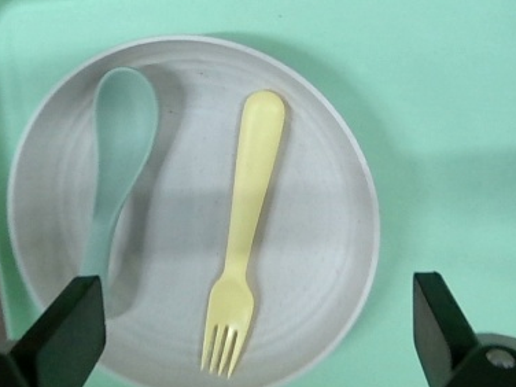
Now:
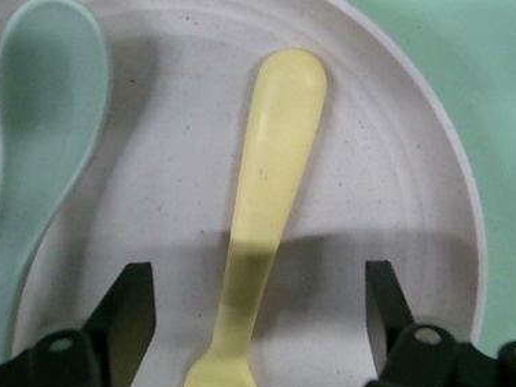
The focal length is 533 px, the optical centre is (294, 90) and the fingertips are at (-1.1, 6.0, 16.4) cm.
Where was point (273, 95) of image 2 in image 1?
[253, 119]
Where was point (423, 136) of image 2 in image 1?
[342, 141]
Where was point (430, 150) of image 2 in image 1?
[347, 149]
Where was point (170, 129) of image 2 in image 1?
[194, 140]
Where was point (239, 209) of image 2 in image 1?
[236, 187]
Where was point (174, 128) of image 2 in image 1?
[197, 139]
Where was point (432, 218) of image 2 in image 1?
[352, 190]
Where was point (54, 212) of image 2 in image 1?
[128, 191]
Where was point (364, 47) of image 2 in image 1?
[302, 90]
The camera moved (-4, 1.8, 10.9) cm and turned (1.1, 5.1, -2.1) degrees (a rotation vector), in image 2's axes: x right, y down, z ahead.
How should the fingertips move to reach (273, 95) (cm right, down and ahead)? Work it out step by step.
Match in image 1: (253, 119)
Lens distortion: small
Corrected for the turn = (253, 119) rotated by (-1.1, -5.1, 2.1) degrees = (204, 127)
Parallax in x = 204 - 273 = -69 px
Pixels from centre = 204 - 294 = -90 px
Depth = (focal length × move right - pixels from centre × move ahead) / parallax = (533 × (-4) - (-90) × 10.9) / (-69) = (-2132 - (-981)) / (-69) = -1151 / (-69) = 16.7 cm
Right of the camera = (x - centre x) × depth / focal length = (273 - 294) × 16.7 / 533 = -0.7 cm
Down from the camera = (y - centre y) × depth / focal length = (95 - 90) × 16.7 / 533 = 0.2 cm
From the fingertips = (right, down, depth) - fingertips = (-0.7, 0.2, 16.7) - (-1.1, 6.0, 16.4) = (0.4, -5.8, 0.3) cm
Is that point where the fingertips would close? no
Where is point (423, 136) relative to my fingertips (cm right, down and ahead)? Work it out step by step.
Match in image 1: (342, 141)
Lens distortion: small
Corrected for the turn = (342, 141) rotated by (-1.1, -5.1, 2.1) degrees = (292, 152)
Parallax in x = 292 - 423 = -131 px
Pixels from centre = 292 - 294 = -2 px
Depth = (focal length × move right - pixels from centre × move ahead) / parallax = (533 × (-4) - (-2) × 10.9) / (-131) = (-2132 - (-21.8)) / (-131) = -2110.2 / (-131) = 16.1 cm
Right of the camera = (x - centre x) × depth / focal length = (423 - 294) × 16.1 / 533 = 3.9 cm
Down from the camera = (y - centre y) × depth / focal length = (136 - 90) × 16.1 / 533 = 1.4 cm
From the fingertips = (right, down, depth) - fingertips = (3.9, 1.4, 16.1) - (-1.1, 6.0, 16.4) = (5.0, -4.6, -0.3) cm
Is that point where the fingertips would close? no
